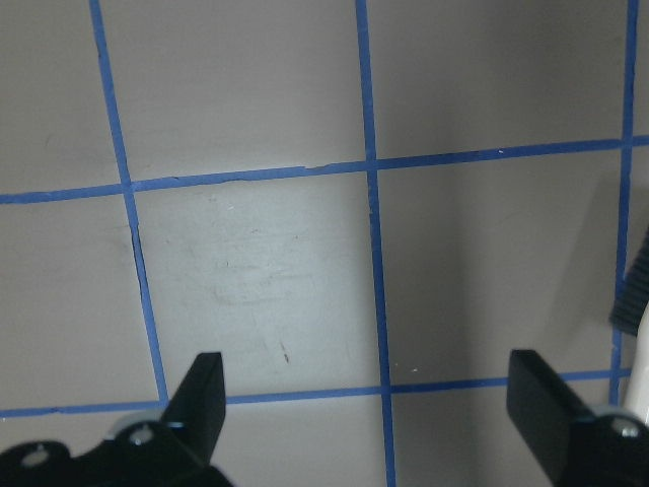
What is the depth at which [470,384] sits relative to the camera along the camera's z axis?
0.499m

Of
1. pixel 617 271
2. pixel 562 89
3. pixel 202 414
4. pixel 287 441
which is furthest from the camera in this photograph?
pixel 287 441

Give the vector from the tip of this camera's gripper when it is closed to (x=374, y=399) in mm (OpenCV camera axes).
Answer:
(33, 128, 345)

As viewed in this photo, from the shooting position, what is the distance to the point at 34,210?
0.467 meters

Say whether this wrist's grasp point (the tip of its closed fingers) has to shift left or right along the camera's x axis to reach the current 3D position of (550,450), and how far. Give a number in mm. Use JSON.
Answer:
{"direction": "right", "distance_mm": 41}

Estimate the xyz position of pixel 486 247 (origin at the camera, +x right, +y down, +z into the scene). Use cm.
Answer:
(15.1, 0.5, 46.7)

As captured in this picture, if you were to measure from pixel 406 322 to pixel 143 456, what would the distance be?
411mm

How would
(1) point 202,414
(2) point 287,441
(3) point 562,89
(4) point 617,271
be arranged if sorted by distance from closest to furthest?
(1) point 202,414
(3) point 562,89
(4) point 617,271
(2) point 287,441

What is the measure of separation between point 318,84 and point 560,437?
0.383 meters

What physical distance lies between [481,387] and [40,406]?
47.5 cm

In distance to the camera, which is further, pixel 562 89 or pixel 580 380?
pixel 580 380

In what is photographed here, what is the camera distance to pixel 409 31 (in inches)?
16.74

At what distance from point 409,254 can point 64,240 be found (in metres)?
0.344

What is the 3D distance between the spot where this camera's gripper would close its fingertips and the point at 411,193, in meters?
0.316

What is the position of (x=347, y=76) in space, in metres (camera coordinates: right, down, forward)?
(0.013, -0.151, 0.434)

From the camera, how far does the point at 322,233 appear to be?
0.467 meters

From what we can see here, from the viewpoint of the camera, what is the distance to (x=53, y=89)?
0.441 metres

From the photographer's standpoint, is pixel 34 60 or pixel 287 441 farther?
pixel 287 441

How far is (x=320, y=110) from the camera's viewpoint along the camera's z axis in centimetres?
44.1

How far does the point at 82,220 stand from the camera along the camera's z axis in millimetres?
468

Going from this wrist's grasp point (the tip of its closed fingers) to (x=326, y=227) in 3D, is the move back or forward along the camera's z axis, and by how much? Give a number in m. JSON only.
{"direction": "forward", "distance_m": 0.306}

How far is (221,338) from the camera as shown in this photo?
492 millimetres

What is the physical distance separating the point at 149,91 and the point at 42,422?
0.377 metres

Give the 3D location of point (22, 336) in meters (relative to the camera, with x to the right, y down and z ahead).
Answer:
(-0.325, 0.099, 0.496)

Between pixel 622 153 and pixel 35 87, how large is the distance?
553mm

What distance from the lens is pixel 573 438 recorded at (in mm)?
105
